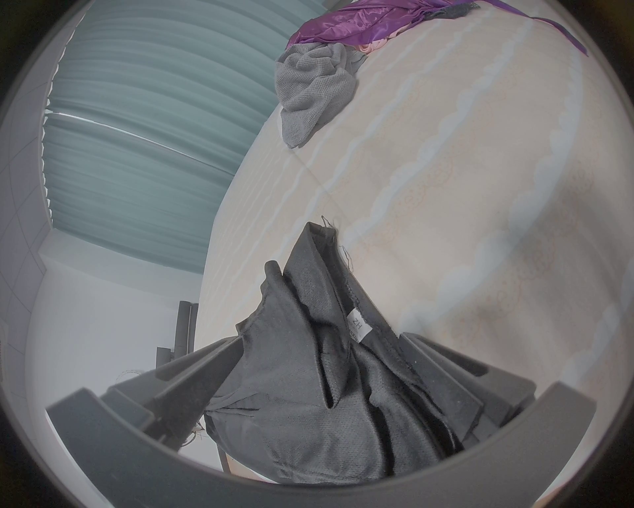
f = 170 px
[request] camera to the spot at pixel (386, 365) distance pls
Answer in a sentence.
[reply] The spot at pixel (386, 365) lies at roughly 3.4 inches from the camera.
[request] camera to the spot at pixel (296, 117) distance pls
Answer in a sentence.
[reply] The spot at pixel (296, 117) lies at roughly 9.1 inches from the camera.
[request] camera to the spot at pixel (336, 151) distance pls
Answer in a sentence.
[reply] The spot at pixel (336, 151) lies at roughly 7.3 inches from the camera.
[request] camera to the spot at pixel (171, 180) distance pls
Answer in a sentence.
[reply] The spot at pixel (171, 180) lies at roughly 47.5 inches from the camera.
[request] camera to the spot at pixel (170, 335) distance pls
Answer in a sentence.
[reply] The spot at pixel (170, 335) lies at roughly 63.2 inches from the camera.
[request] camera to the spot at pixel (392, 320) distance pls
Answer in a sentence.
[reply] The spot at pixel (392, 320) lies at roughly 3.7 inches from the camera.
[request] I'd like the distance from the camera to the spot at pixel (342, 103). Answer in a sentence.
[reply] In this image, the depth of the spot at pixel (342, 103) is roughly 7.7 inches.
